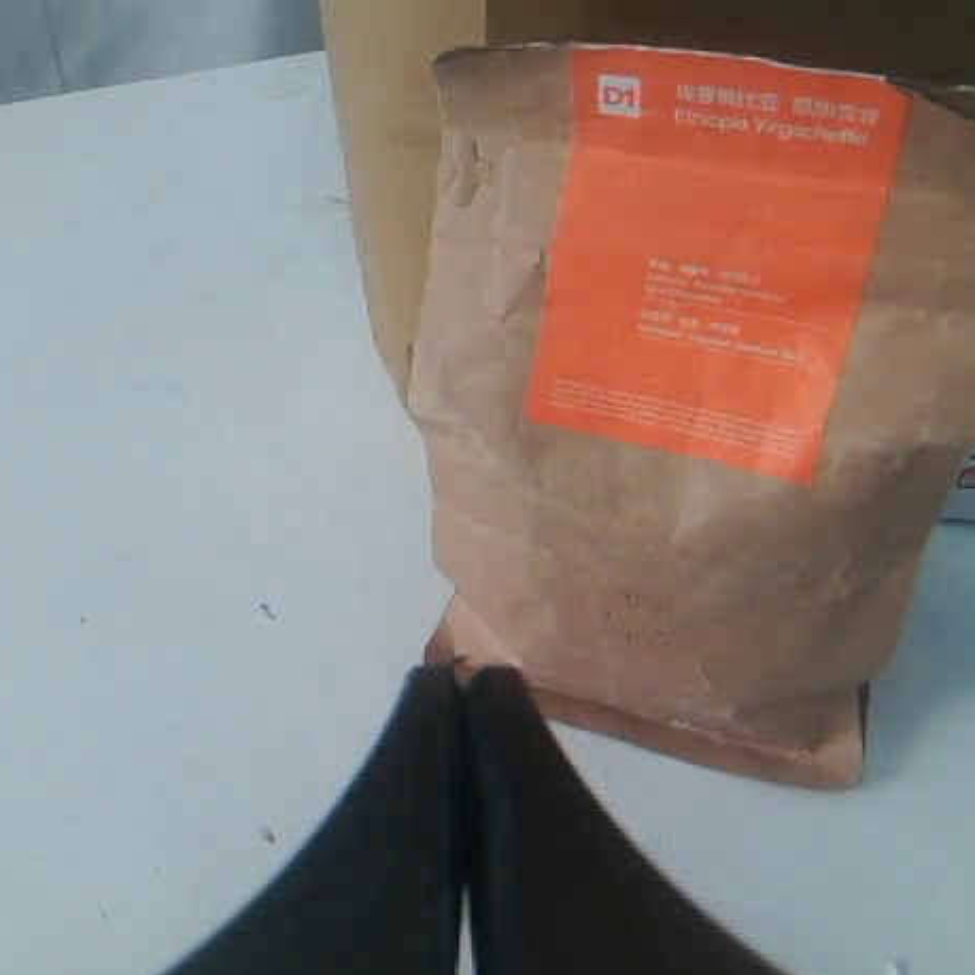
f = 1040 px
**Question:** How wide does the hand have to open to take the small kraft pouch located at (x=710, y=428) (cm)? Answer in a sentence.
**Answer:** I'd say 11.8 centimetres.

